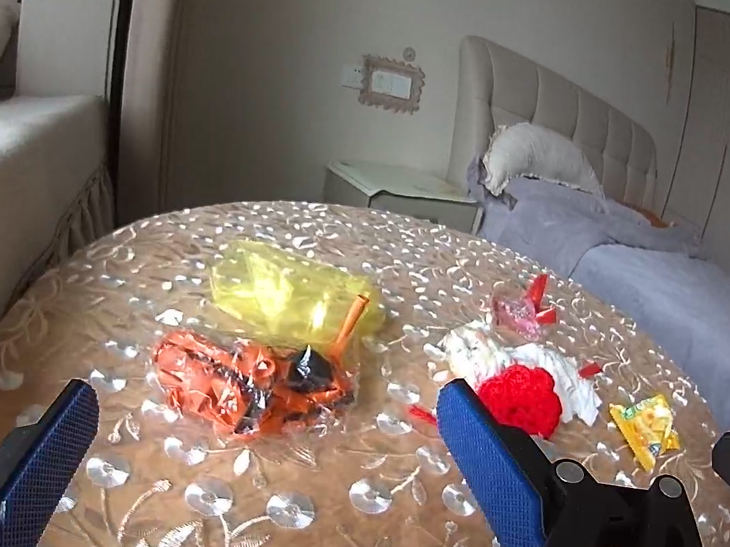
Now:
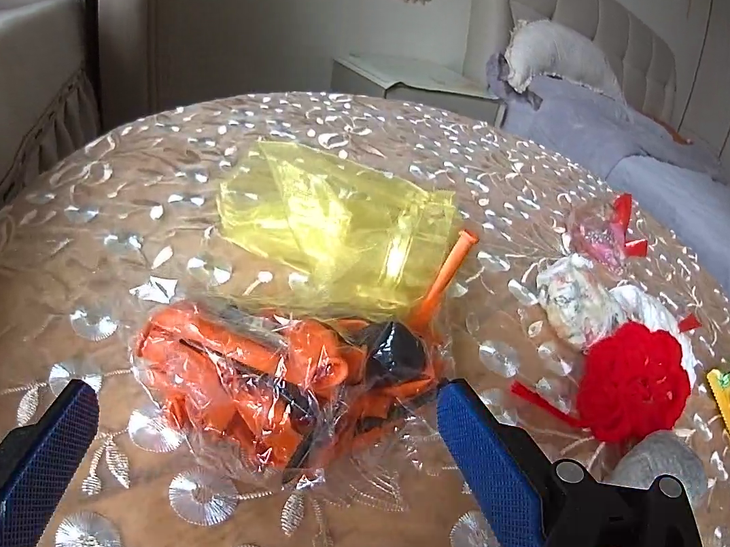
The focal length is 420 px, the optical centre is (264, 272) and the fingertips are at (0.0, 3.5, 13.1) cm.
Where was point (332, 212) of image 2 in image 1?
[281, 286]
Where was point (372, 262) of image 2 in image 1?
[304, 318]
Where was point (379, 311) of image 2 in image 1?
[304, 345]
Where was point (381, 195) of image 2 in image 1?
[315, 277]
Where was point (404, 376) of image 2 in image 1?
[317, 383]
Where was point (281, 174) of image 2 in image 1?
[251, 262]
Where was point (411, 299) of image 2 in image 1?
[326, 339]
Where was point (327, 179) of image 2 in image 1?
[282, 268]
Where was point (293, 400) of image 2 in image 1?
[242, 380]
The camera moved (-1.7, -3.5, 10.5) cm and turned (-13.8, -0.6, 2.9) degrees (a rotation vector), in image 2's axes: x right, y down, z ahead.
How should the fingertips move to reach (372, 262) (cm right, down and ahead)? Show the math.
Same point in image 1: (304, 318)
Lens distortion: small
With the camera's turn undone = (304, 318) rotated by (13.8, 0.6, -2.9) degrees = (308, 214)
Shift in x = 308 - 372 = -64 px
Pixels from centre = 308 - 264 = 44 px
Depth = (focal length · move right - pixels from centre · move ahead) / shift = (420 · (-1.7) - 44 · 10.5) / (-64) = (-714 - 462) / (-64) = -1176 / (-64) = 18.4 cm
Right of the camera = (x - centre x) · depth / focal length = (372 - 264) · 18.4 / 420 = 4.7 cm
Down from the camera = (y - centre y) · depth / focal length = (262 - 272) · 18.4 / 420 = -0.4 cm
From the fingertips = (right, down, depth) - fingertips = (4.7, -0.4, 18.4) - (0.0, 3.5, 13.1) = (4.7, -3.9, 5.3) cm
If I closed now, would that point be between the fingertips? no
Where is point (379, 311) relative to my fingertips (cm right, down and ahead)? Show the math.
Same point in image 1: (304, 345)
Lens distortion: small
With the camera's turn undone = (304, 345) rotated by (13.8, 0.6, -2.9) degrees = (309, 241)
Shift in x = 309 - 379 = -70 px
Pixels from centre = 309 - 264 = 45 px
Depth = (focal length · move right - pixels from centre · move ahead) / shift = (420 · (-1.7) - 45 · 10.5) / (-70) = (-714 - 472.5) / (-70) = -1186.5 / (-70) = 16.9 cm
Right of the camera = (x - centre x) · depth / focal length = (379 - 264) · 16.9 / 420 = 4.6 cm
Down from the camera = (y - centre y) · depth / focal length = (311 - 272) · 16.9 / 420 = 1.6 cm
From the fingertips = (right, down, depth) - fingertips = (4.6, 1.6, 16.9) - (0.0, 3.5, 13.1) = (4.6, -1.9, 3.8) cm
If I closed now, would that point be between the fingertips? no
